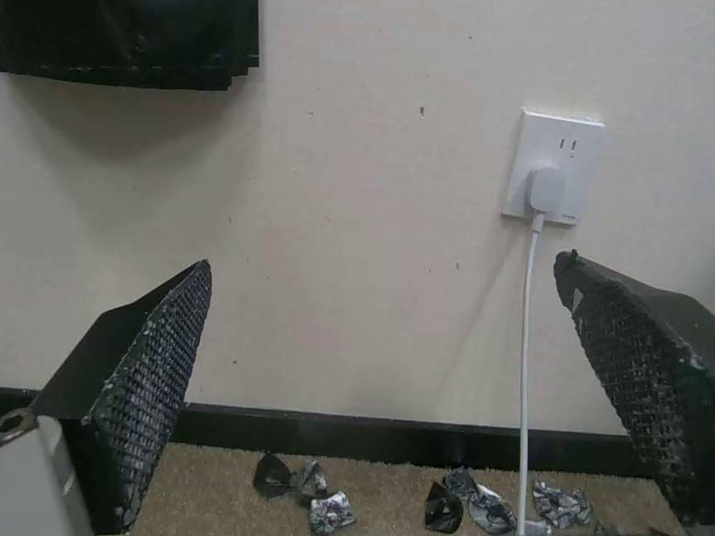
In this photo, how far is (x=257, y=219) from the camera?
50.5cm

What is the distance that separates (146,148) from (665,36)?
57.5 cm

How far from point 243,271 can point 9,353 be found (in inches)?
14.05

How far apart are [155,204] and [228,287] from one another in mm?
116

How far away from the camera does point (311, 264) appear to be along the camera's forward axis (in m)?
0.53

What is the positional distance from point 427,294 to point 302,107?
0.787 feet

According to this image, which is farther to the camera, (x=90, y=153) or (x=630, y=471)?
(x=630, y=471)

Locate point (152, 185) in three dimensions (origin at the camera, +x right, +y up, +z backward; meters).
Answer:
(-0.243, 0.074, -0.485)

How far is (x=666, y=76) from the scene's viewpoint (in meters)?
0.45

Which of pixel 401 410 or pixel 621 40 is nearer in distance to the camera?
pixel 621 40

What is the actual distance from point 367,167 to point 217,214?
0.611ft

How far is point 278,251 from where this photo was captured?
0.52m

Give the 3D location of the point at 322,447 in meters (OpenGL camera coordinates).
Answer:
(-0.051, -0.196, -0.603)

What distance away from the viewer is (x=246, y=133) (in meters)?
0.47

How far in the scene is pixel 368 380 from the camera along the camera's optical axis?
0.60 m

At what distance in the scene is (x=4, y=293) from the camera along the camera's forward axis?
1.749ft

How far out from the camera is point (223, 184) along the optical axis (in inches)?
19.18

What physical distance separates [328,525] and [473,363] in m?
0.26

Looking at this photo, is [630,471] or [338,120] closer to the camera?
[338,120]

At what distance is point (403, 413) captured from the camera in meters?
0.63

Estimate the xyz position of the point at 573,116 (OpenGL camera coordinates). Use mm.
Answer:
(243, 128, -468)
